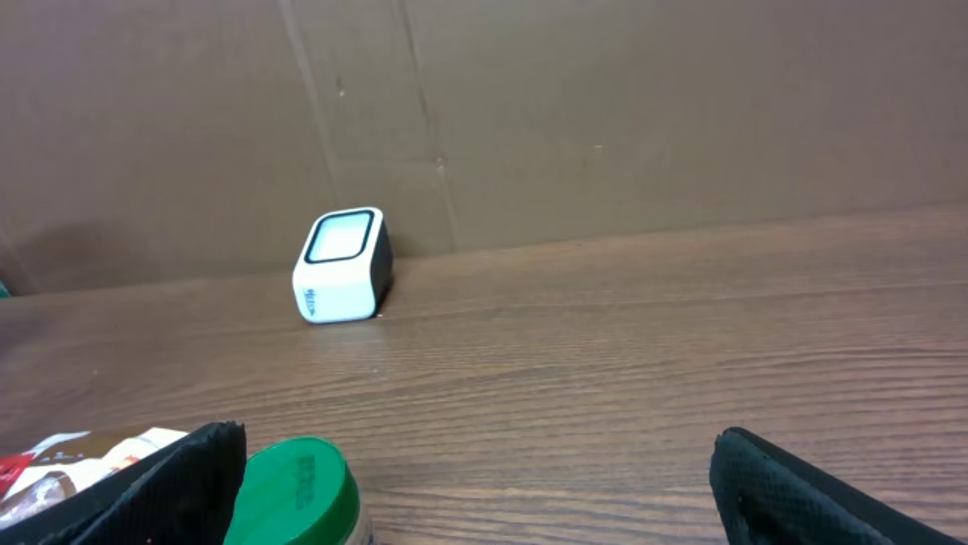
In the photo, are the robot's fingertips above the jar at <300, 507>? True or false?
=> True
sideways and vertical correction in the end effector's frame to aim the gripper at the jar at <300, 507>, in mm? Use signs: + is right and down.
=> (-79, 113)
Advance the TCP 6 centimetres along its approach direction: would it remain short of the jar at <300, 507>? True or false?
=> True
